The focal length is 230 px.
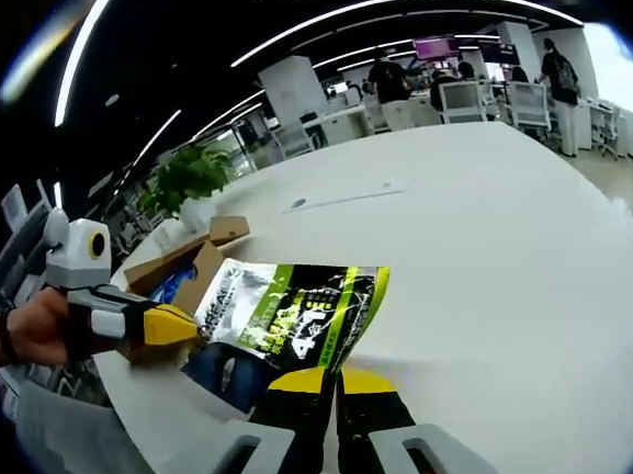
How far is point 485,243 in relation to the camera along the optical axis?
233mm

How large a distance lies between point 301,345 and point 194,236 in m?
0.762

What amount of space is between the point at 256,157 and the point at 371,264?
5.211 meters

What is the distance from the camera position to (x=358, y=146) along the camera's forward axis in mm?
846

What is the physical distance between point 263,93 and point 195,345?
6286 millimetres

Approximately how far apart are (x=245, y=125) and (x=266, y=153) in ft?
4.779

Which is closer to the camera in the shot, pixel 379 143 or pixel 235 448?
pixel 235 448

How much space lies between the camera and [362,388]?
0.261ft

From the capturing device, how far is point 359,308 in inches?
5.16

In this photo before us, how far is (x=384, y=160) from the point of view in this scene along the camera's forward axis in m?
0.603

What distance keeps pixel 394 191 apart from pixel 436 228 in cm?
15.6

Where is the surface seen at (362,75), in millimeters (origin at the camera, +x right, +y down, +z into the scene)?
(1136, -4378, 5035)

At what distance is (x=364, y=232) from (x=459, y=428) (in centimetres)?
29.4

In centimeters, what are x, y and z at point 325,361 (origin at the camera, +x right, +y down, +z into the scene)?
(0.4, 6.9, 11.5)

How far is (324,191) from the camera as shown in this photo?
0.565 m

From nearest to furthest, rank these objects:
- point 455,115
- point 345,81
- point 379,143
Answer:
point 379,143 → point 455,115 → point 345,81

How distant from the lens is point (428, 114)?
2.308 m

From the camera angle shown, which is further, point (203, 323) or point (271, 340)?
point (203, 323)

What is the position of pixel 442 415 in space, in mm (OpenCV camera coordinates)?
(93, 131, 115)

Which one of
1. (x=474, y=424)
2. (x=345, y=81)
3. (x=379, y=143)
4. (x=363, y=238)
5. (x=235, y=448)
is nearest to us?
(x=235, y=448)

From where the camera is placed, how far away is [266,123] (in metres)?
5.413

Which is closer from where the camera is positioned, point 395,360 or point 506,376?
point 506,376

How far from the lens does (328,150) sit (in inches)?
38.16
